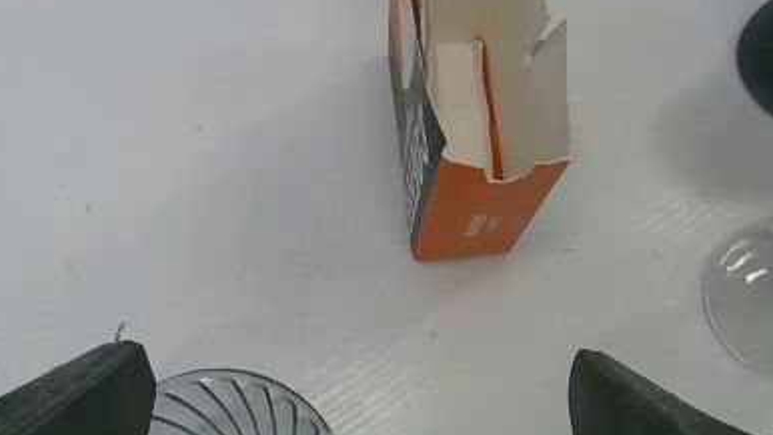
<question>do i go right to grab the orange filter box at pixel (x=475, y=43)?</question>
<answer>Yep.</answer>
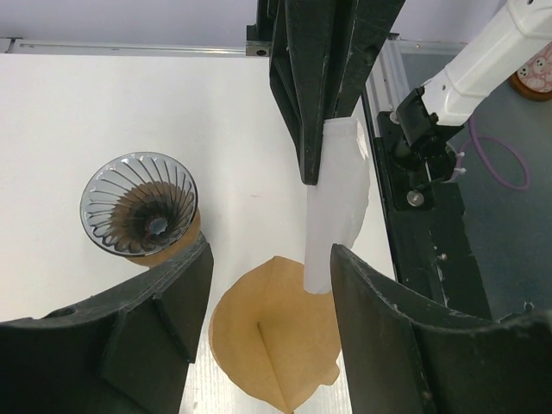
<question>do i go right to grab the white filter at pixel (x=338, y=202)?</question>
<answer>Yep.</answer>
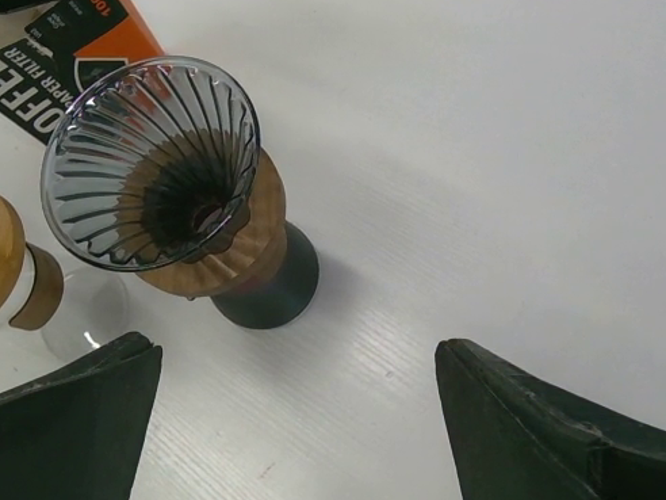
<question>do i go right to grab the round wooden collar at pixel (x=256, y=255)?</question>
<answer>Nope.</answer>
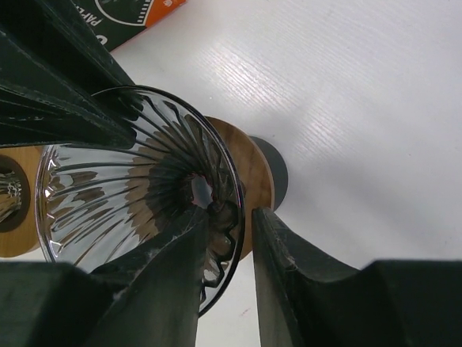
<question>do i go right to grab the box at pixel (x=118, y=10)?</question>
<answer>Nope.</answer>
